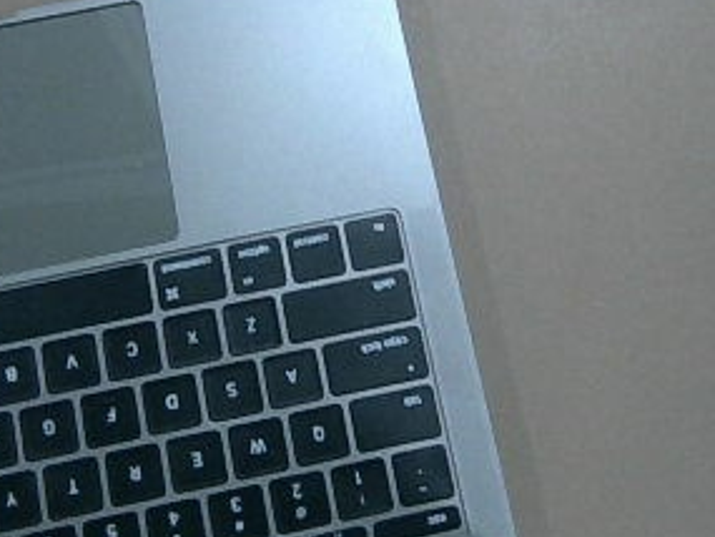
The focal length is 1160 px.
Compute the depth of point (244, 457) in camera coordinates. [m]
0.360
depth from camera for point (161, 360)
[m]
0.367
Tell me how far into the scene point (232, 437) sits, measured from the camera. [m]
0.361
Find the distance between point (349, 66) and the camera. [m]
0.384
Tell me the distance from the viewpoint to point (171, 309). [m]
0.370
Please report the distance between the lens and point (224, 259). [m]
0.373
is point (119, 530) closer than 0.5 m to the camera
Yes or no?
yes
